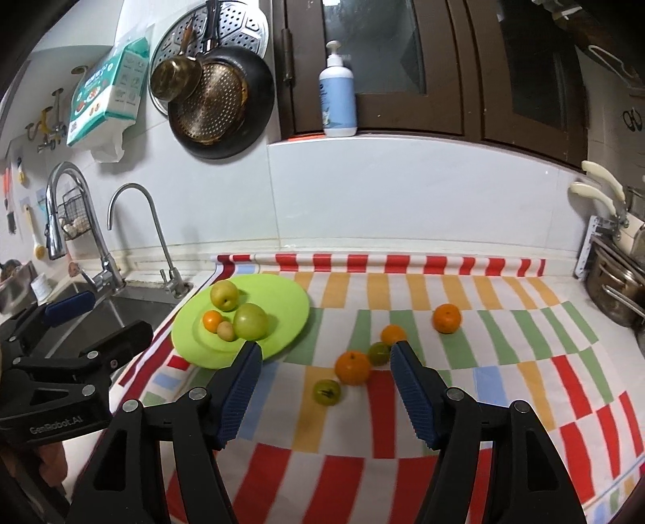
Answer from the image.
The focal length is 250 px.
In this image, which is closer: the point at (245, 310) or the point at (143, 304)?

The point at (245, 310).

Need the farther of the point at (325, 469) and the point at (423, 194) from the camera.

The point at (423, 194).

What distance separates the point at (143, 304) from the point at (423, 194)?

0.632 metres.

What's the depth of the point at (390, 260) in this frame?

0.441 metres.

